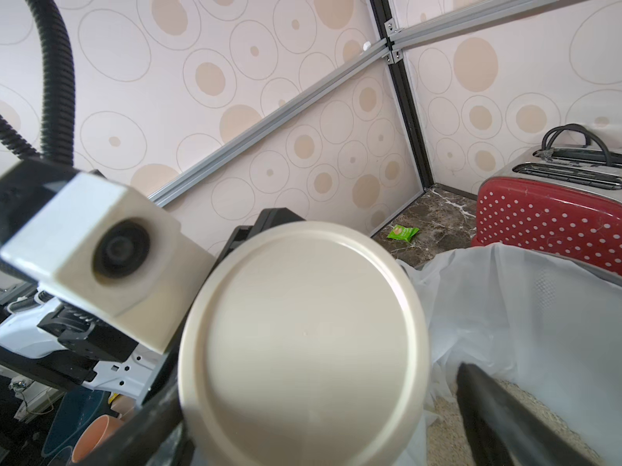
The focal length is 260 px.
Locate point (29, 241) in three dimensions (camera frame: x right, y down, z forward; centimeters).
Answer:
(-7.6, 0.2, 7.7)

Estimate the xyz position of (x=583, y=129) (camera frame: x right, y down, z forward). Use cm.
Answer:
(47.0, -16.6, 41.1)

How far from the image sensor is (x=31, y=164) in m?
0.092

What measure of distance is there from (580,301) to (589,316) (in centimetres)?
1.4

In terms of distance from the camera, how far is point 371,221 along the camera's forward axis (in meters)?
0.875

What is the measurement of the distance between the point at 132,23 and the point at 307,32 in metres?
0.343

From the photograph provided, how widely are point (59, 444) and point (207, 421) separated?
1.007 metres

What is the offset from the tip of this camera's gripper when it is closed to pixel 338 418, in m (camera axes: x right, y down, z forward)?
(0.000, 0.000, -0.020)

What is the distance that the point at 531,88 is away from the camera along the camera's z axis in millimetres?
466

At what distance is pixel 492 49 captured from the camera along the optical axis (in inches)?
19.07

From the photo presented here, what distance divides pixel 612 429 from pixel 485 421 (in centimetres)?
32.3

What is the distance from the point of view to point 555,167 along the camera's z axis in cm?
41.3

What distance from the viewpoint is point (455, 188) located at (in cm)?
77.7

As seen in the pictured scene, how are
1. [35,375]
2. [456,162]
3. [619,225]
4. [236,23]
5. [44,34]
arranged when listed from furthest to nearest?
[456,162] > [236,23] > [35,375] > [619,225] > [44,34]

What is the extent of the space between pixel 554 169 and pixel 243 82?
0.630 m

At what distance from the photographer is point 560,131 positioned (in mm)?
435

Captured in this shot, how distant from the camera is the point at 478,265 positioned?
0.265 meters

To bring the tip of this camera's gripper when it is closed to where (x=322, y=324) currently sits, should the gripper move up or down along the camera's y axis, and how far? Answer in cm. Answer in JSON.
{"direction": "up", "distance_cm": 2.3}

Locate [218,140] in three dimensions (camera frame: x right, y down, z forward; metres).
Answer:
(-0.209, -0.198, 0.618)

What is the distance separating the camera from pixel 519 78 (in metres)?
0.472

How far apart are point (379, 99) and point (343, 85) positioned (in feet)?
0.407

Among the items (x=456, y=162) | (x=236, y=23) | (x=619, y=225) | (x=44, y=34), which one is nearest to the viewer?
(x=44, y=34)

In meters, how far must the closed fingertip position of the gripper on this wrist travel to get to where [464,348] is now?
0.297

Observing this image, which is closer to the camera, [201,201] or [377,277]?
[377,277]

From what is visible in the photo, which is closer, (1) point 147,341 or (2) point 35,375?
(1) point 147,341

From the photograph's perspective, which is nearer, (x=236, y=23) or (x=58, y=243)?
(x=58, y=243)

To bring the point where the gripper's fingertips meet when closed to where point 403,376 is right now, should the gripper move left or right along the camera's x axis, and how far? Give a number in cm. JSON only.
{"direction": "right", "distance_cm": 1.9}
